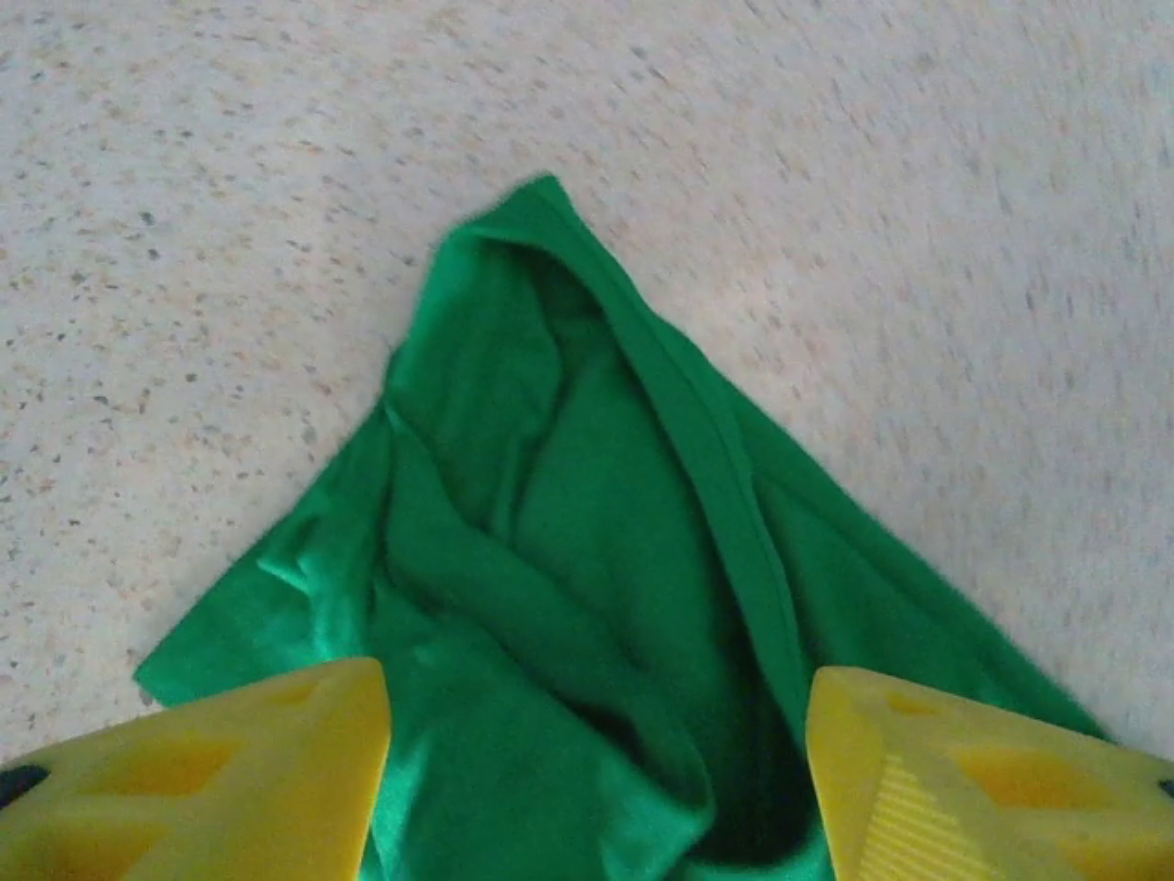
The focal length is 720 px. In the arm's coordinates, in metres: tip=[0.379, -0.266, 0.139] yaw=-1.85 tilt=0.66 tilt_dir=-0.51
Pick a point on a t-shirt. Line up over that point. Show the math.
T-shirt: pixel (587, 459)
Going straight down, the gripper lands at: (540, 636)
Gap right in the picture ≈ 0.013 m
Gap up in the picture ≈ 0.045 m
Picture right, in the arm's axes = (cos(yaw), sin(yaw)) = (cos(-1.85), sin(-1.85)) = (-0.276, -0.961)
Picture up, in the arm's axes = (-sin(yaw), cos(yaw)) = (0.961, -0.276)
Move = gap right * picture right + gap up * picture up = 0.013 * (-0.276, -0.961) + 0.045 * (0.961, -0.276) = (0.040, -0.025) m
Target = tip + move = (0.379, -0.266) + (0.040, -0.025) = (0.419, -0.291) m
Length of the move = sqrt(0.040^2 + (-0.025)^2) = 0.047 m
Lined up before moving (within 0.02 m)? 0.047 >= 0.02, so no
